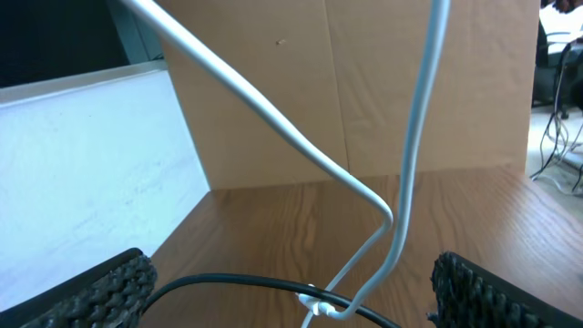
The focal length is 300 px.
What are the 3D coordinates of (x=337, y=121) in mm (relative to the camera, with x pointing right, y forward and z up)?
(108, 734, 106)

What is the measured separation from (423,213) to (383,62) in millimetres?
338

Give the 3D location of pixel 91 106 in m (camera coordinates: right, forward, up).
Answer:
(-0.367, 0.531, 0.106)

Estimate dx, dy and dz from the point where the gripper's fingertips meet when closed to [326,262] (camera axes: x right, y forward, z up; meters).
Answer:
(0.058, 0.419, -0.137)

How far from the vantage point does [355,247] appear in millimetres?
538

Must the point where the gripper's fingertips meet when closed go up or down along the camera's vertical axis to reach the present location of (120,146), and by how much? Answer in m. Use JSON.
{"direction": "up", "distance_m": 0.070}

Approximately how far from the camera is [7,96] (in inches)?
16.27

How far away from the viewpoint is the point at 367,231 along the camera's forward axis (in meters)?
0.573

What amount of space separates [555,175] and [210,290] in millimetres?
2634

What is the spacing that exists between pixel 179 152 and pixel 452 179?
67.8cm

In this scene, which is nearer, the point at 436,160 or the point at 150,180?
the point at 150,180

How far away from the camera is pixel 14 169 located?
1.333ft

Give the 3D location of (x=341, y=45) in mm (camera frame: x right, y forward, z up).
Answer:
(105, 657, 266)

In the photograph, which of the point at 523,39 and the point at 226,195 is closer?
the point at 523,39

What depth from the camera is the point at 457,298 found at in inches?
3.35

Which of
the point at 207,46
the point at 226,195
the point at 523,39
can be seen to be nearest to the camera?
the point at 523,39

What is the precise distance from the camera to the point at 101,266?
7.8 cm

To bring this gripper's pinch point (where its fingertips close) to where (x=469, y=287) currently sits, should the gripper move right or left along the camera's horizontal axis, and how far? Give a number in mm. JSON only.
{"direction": "right", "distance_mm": 49}

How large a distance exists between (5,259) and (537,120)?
358.8 cm

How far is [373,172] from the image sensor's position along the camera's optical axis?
30.50 inches

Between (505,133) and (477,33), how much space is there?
0.776 ft

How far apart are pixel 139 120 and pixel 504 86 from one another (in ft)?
2.603

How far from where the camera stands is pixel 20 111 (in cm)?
42.0

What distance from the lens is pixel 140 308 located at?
95 mm

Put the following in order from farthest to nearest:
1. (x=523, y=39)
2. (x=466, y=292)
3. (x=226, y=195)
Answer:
(x=226, y=195), (x=523, y=39), (x=466, y=292)

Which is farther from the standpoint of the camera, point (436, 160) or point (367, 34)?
point (436, 160)

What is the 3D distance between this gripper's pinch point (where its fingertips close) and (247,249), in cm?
52.5
